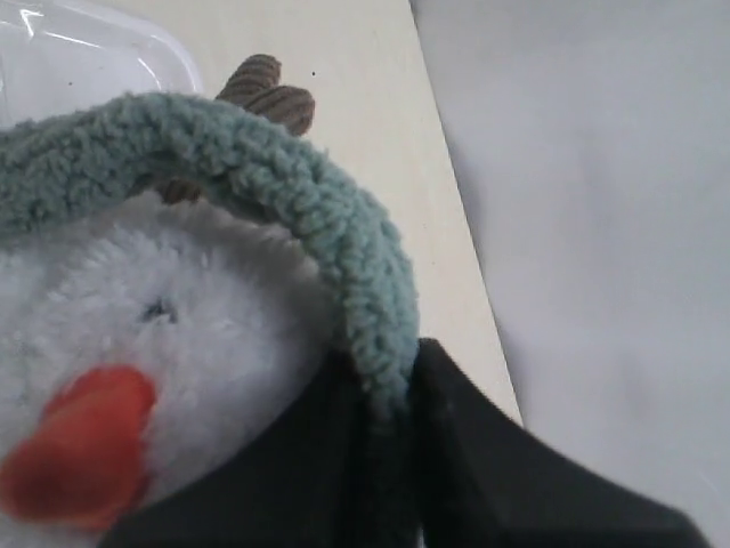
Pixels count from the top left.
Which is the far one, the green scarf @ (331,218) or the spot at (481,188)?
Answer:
the spot at (481,188)
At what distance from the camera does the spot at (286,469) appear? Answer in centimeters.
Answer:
roughly 6.9 centimeters
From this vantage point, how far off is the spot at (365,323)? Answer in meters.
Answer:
roughly 0.105 meters
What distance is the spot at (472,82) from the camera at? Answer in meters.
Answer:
roughly 0.437 meters
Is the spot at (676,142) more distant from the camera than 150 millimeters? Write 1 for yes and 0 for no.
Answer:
1
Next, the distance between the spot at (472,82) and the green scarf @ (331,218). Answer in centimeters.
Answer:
roughly 36.3 centimeters
